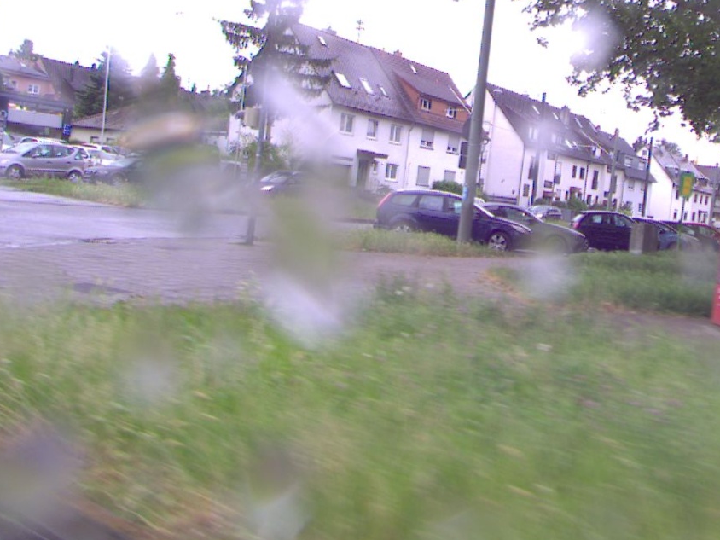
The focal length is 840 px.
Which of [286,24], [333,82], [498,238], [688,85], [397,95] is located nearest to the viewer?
[688,85]

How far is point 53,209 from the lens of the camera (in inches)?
840

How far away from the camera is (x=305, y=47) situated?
52434mm

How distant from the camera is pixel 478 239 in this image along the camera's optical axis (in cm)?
2257

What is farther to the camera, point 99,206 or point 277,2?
point 277,2

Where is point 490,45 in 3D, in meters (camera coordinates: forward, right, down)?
(20.63, 3.27, -5.41)

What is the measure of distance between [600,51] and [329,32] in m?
45.1

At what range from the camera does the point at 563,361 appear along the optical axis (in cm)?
599

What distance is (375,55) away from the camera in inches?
2674

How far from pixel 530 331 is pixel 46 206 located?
17336mm

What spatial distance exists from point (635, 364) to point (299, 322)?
2.75 meters

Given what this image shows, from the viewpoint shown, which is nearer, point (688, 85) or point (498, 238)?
point (688, 85)

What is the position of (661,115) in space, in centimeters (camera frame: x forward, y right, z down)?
(1963, 737, -363)

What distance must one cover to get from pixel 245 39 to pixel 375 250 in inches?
1367

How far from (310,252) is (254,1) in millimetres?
38609

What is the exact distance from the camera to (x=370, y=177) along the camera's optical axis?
62521mm

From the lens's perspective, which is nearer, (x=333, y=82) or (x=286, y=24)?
(x=286, y=24)

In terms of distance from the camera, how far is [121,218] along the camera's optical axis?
2125 centimetres

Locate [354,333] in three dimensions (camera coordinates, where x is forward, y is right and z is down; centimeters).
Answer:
(667, -3, 47)

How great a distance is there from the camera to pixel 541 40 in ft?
52.3

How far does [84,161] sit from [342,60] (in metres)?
24.3

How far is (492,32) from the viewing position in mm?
20634

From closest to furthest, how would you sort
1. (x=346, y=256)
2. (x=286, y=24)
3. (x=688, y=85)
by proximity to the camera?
(x=346, y=256), (x=688, y=85), (x=286, y=24)
